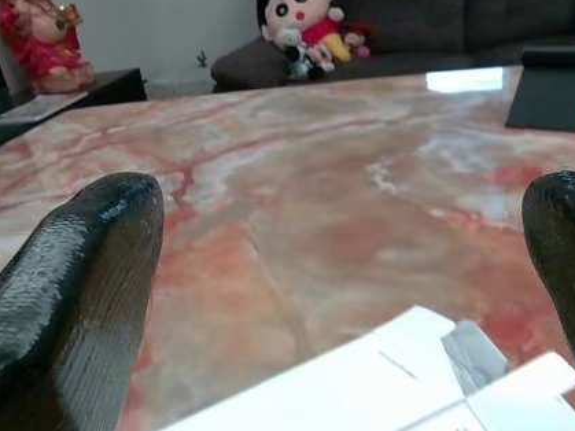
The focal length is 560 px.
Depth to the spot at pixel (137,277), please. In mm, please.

87 millimetres

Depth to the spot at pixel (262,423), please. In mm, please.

214 millimetres

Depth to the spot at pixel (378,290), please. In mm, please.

329 millimetres

